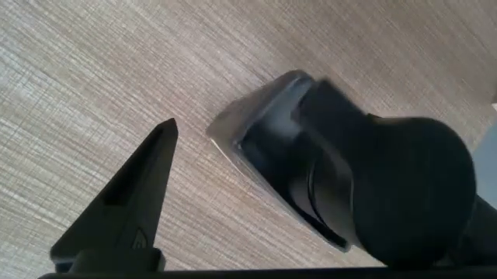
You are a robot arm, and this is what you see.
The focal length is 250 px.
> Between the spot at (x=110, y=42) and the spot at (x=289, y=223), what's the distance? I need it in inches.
Approx. 7.0 inches
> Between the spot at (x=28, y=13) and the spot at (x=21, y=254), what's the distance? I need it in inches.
Approx. 5.6 inches
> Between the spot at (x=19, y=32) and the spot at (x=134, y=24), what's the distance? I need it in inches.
Approx. 2.4 inches
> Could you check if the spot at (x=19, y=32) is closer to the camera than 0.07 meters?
Nope
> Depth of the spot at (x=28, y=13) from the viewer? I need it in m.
Approx. 0.141 meters
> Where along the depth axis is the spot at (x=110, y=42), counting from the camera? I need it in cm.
Approx. 15.4 centimeters
